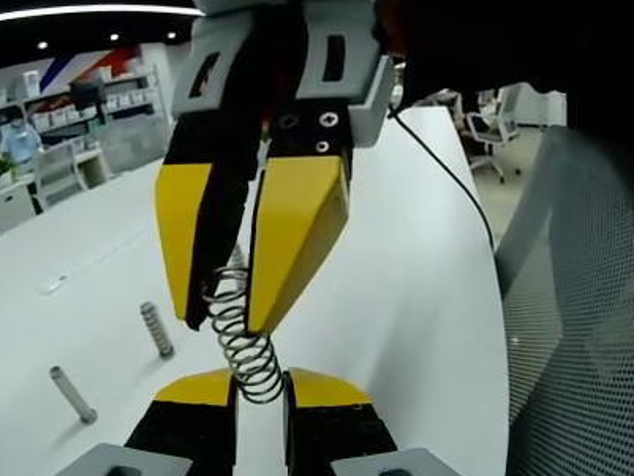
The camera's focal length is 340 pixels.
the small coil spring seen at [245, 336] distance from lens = 8.7 centimetres
